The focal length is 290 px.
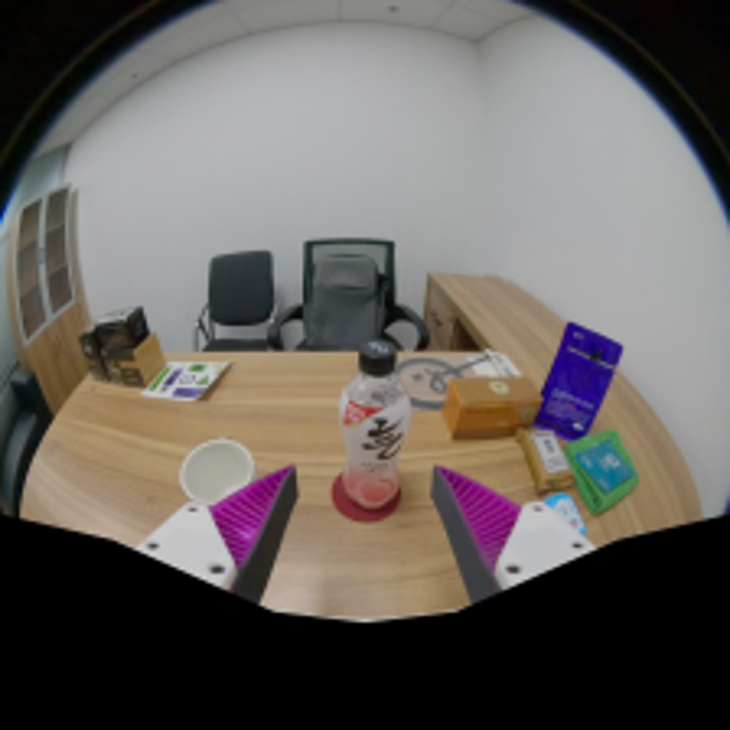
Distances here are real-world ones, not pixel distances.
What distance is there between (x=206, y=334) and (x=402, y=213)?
1.291 metres

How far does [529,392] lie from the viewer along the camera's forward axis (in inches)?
15.91

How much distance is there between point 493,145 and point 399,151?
0.587 m

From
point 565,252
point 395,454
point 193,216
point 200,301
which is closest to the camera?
point 395,454

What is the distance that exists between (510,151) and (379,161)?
73.5 centimetres

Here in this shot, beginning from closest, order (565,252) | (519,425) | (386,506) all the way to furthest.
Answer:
1. (386,506)
2. (519,425)
3. (565,252)

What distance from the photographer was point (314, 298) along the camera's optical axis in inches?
45.91

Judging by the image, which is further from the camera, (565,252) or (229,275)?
(229,275)

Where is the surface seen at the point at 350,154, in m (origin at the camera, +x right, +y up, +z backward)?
(-0.083, 1.147, -1.249)

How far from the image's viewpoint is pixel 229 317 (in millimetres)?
1387

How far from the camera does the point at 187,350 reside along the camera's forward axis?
1773 millimetres

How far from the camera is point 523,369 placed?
0.597m

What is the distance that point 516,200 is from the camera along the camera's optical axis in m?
1.119

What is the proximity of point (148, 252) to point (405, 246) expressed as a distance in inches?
67.45

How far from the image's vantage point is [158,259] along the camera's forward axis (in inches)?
55.89

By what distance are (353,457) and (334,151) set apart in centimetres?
159.0

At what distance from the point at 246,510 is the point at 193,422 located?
42.2cm

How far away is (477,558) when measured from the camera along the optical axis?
7.1 centimetres

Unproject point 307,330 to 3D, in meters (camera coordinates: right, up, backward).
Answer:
(-0.244, 0.142, -1.192)

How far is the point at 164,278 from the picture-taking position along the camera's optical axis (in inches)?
58.89

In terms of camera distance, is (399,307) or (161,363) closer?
(161,363)

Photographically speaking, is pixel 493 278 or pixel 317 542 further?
pixel 493 278

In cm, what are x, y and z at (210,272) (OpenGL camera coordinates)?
(-83.5, 49.5, -131.4)
